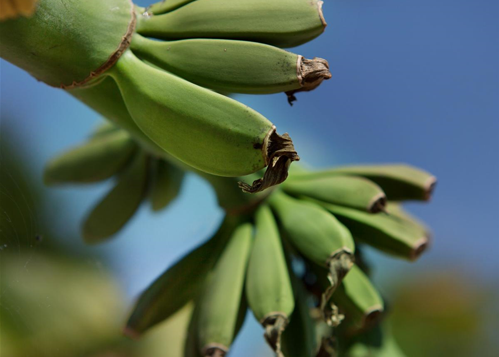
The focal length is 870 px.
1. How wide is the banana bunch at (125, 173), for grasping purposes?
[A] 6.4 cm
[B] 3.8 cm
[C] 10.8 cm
C
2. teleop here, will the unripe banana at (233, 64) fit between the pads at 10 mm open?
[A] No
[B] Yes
A
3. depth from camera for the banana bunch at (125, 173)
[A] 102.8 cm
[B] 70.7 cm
B
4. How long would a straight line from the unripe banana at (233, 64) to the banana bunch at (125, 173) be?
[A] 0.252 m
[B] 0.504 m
A
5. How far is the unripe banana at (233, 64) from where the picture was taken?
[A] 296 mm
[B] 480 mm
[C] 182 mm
B
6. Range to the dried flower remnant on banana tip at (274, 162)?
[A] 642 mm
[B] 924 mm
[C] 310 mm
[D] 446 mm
D
